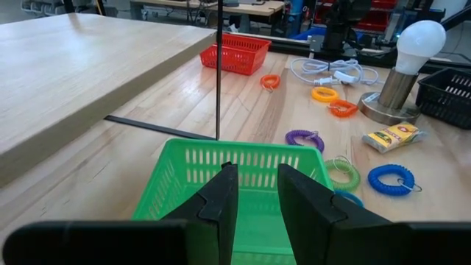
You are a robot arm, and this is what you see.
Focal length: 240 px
Between the blue coil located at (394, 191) and the image centre, which has the smaller pixel x-coordinate, the object or the centre?
the centre
Should someone behind the camera, looking the same way, grab the yellow printed packet located at (402, 133) with their left or right hand to avoid reaching across their body?
right
Tapping the yellow printed packet located at (402, 133) on its left edge sends it which way, away from the centre or toward the centre of the image?
away from the centre
